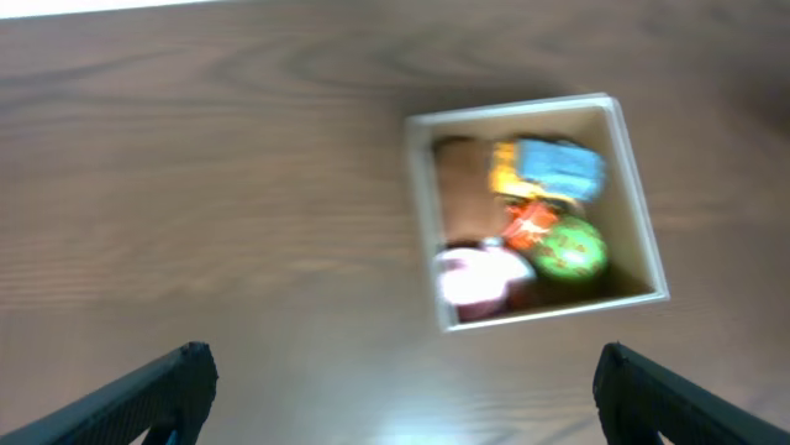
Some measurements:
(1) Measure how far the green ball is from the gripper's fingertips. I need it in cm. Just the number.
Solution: 33.0
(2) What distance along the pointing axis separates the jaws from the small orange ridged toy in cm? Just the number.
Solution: 28.8
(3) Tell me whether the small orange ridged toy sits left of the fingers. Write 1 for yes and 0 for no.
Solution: 0
